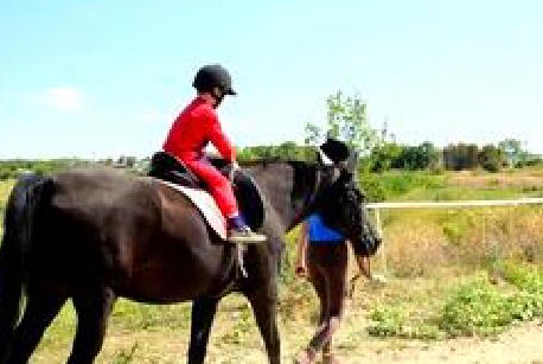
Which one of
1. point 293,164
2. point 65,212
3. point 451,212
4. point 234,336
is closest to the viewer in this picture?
point 65,212

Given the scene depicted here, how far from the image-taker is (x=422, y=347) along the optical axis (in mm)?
8889

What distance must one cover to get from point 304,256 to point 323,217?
0.66m

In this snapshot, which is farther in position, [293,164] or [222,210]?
[293,164]

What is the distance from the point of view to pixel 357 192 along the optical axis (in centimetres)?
749

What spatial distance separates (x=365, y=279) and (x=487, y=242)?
2.98 metres

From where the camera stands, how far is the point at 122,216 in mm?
5373

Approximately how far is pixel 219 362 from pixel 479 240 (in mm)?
7104

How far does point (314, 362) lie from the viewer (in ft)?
25.6

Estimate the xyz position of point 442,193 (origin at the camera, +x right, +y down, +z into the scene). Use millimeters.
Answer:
(9042, 629, 42470)

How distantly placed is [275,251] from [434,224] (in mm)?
14014

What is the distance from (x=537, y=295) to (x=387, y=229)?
29.7 ft

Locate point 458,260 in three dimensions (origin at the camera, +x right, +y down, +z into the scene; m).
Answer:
(3.16, 1.33, 13.62)

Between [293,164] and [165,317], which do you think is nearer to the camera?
[293,164]

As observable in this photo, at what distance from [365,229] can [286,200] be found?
0.86 m

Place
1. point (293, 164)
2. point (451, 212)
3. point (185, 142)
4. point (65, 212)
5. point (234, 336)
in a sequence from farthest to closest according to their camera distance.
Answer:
point (451, 212)
point (234, 336)
point (293, 164)
point (185, 142)
point (65, 212)

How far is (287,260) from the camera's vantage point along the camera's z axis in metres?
11.6

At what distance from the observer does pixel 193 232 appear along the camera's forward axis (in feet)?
19.2

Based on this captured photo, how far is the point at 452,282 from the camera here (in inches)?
477

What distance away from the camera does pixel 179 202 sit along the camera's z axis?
229 inches

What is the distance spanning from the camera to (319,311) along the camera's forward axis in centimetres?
1044

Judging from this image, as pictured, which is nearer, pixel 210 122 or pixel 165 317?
pixel 210 122

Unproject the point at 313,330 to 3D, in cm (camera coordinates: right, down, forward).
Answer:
(52, 183, 988)
